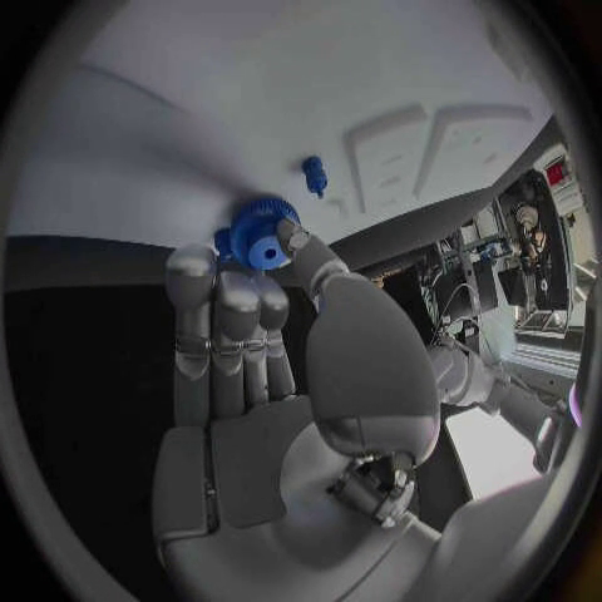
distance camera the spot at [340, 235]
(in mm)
234 millimetres
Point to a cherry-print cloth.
I can't spot any cherry-print cloth.
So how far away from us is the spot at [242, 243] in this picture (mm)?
128 millimetres
